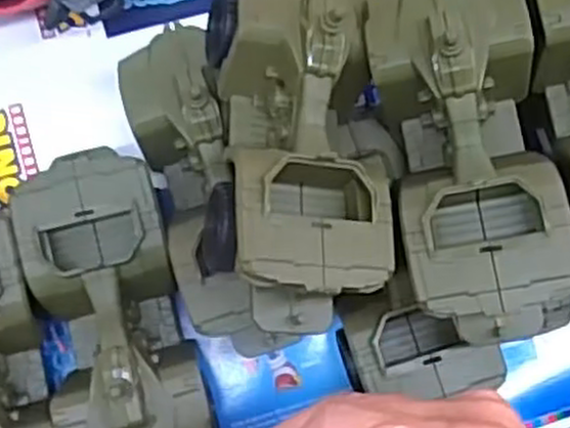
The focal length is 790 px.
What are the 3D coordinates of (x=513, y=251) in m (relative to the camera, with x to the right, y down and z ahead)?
(0.107, 0.018, 0.370)

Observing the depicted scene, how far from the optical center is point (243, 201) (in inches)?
14.28

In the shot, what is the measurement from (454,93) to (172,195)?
0.188 meters

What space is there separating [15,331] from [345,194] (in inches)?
7.67

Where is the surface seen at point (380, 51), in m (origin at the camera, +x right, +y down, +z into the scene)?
(0.048, -0.081, 0.397)

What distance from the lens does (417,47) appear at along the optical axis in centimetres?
39.0

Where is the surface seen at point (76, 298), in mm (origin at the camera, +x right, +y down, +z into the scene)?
(-114, 46, 434)

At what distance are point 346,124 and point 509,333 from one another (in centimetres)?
14.3

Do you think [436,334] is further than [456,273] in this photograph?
Yes

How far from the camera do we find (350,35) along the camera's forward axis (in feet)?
1.332

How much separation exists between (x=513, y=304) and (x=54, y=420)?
242 millimetres

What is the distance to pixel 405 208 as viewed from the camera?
1.261 ft

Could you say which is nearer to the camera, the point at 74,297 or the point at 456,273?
the point at 456,273

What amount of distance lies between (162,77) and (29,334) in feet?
0.526

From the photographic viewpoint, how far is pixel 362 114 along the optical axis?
0.451 metres

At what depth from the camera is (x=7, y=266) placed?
429 mm

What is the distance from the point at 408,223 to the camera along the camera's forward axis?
38.2 centimetres

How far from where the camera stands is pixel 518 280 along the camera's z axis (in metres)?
0.369

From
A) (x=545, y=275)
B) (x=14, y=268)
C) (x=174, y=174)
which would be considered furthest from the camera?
(x=174, y=174)

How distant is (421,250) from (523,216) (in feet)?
0.194

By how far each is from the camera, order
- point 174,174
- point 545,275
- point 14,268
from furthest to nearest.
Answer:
point 174,174
point 14,268
point 545,275

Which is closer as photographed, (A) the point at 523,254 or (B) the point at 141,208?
(A) the point at 523,254

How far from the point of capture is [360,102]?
1.498 ft
